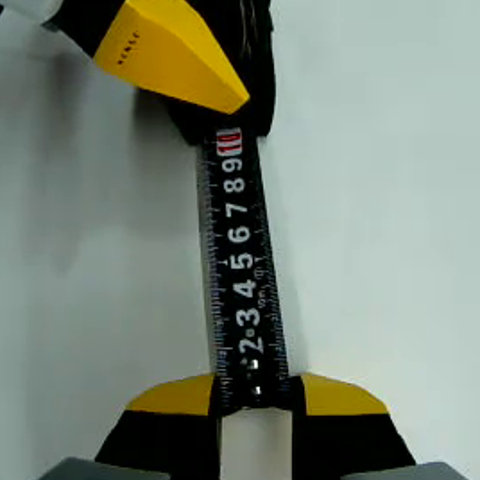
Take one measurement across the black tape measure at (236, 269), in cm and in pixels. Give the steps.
Real span ≈ 2.1 cm
Endpoints: (206, 272), (272, 267)
Span in the image = √((272 - 206)² + (272 - 267)²) = 66 px
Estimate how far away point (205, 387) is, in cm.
9.0
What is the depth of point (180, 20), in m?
0.107
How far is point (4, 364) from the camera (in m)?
0.129
